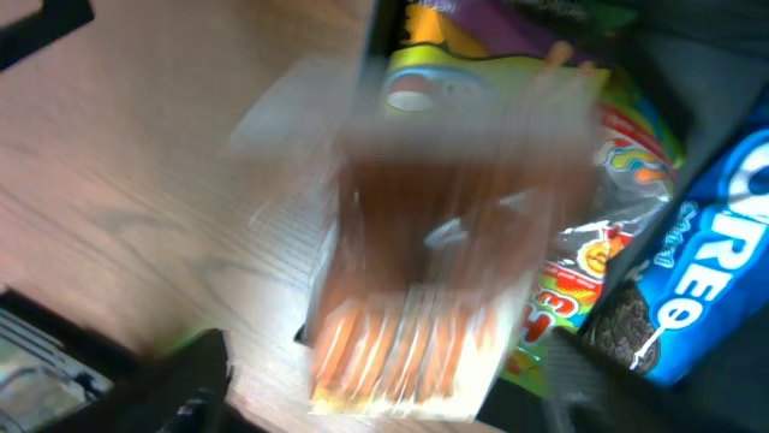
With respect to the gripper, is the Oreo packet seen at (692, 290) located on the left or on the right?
Right!

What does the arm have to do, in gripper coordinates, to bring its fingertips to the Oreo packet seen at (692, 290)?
13.6cm to the right, then 2.9cm down, then 6.9cm forward

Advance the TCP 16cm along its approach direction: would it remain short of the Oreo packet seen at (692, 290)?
No

